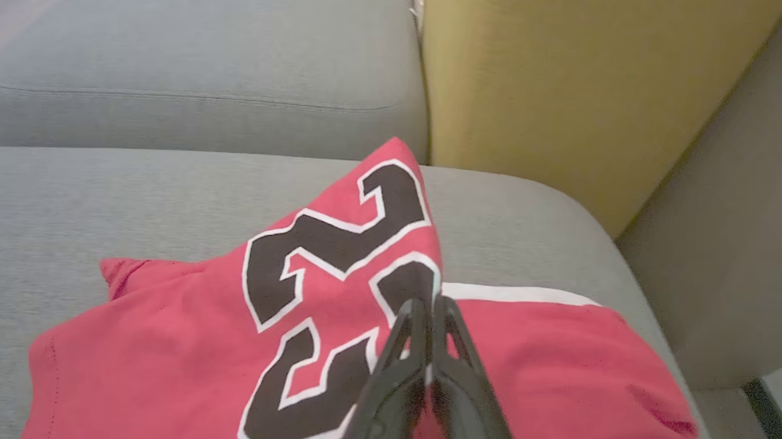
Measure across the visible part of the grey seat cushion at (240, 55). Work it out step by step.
True size: about 54.4 cm
Endpoints: (7, 49), (419, 60)
Apparent size = sqrt((419 - 7)^2 + (60 - 49)^2) = 412 px
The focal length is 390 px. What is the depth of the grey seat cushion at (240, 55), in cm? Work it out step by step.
Depth = focal length * true size / apparent size = 390 * 54.4 / 412 = 51.5 cm
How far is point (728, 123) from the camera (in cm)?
43.3
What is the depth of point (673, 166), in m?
0.508
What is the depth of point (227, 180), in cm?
32.9
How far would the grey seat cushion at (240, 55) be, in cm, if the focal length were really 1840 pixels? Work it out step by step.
Depth = focal length * true size / apparent size = 1840 * 54.4 / 412 = 243.0 cm
